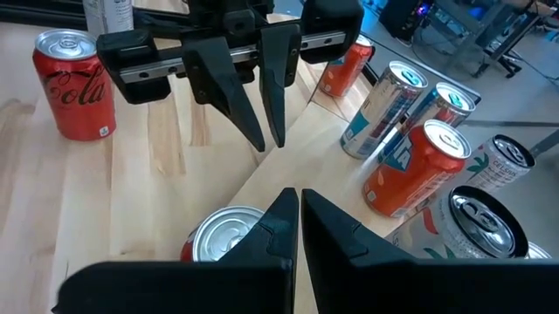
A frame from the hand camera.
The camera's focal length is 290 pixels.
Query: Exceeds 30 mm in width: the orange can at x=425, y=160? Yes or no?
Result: Yes.
